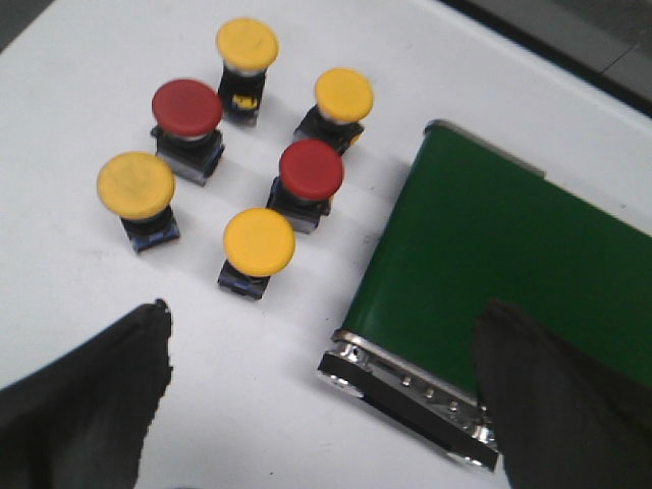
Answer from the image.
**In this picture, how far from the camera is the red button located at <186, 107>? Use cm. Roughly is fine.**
Approx. 28 centimetres

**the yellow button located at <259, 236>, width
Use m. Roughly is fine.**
Approx. 0.04 metres

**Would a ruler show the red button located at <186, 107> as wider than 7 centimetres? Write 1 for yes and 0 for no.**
0

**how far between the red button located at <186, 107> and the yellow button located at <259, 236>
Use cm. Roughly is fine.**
Approx. 9 centimetres

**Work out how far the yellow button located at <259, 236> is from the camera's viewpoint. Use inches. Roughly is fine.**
Approx. 10 inches

